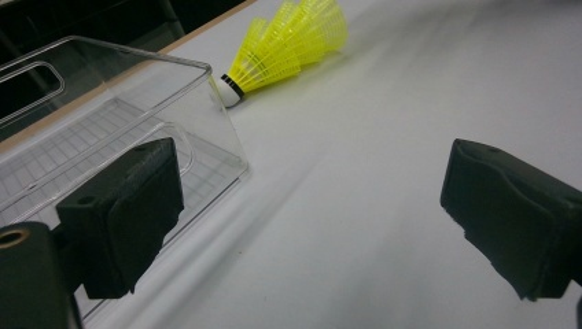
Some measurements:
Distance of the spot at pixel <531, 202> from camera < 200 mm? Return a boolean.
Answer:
true
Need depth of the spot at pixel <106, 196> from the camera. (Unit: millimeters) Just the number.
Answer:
63
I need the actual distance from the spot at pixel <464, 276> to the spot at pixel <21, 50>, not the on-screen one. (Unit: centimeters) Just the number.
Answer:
173.0
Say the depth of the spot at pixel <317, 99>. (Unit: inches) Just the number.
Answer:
10.4
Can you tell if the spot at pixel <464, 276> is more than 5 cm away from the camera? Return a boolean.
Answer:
true
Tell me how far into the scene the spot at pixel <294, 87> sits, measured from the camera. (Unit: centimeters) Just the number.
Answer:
28.9
